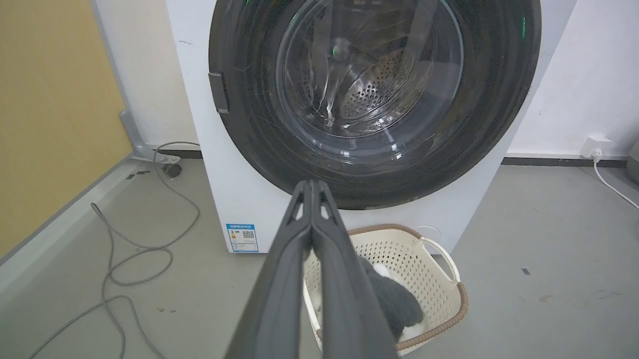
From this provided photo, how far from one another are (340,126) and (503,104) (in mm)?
281

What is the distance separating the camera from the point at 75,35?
0.715 meters

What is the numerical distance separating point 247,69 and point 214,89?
6.1 centimetres

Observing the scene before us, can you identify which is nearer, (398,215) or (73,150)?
(398,215)

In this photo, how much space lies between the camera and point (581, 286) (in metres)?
0.621

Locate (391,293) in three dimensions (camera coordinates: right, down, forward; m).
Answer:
(0.146, 0.236, 0.477)

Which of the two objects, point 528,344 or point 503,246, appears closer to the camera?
point 528,344

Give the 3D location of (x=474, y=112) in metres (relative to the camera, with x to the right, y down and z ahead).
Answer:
(0.263, -0.103, 0.403)

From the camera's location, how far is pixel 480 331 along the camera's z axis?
53.9 centimetres

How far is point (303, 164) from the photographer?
0.471 metres

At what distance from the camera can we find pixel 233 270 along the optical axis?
25.80 inches

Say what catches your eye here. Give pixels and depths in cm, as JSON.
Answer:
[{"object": "door", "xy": [249, 149], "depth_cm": 44.4}]

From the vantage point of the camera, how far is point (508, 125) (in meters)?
0.400

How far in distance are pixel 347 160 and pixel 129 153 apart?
956 millimetres

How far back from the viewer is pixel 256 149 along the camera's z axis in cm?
44.3

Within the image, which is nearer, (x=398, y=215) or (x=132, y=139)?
(x=398, y=215)

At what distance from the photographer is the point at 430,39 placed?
39.5 cm

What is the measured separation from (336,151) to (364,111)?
0.316ft
